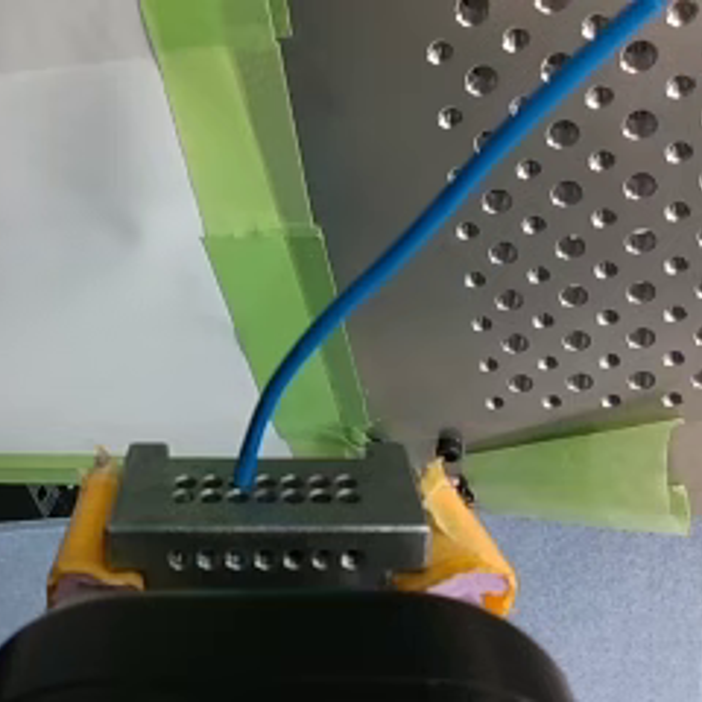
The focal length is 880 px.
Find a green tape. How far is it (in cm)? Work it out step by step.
Position in the image: (589, 478)
Opposite edges: (482, 506), (665, 479)
Apparent size = √((665 - 482)² + (506 - 479)²) = 185 px
Physical size ≈ 7.3 cm
Distance = focal length × physical size / apparent size = 880 × 7.3 / 185 = 34.7 cm
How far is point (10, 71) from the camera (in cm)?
29.0
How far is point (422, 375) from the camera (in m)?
0.339
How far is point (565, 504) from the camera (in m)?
0.359
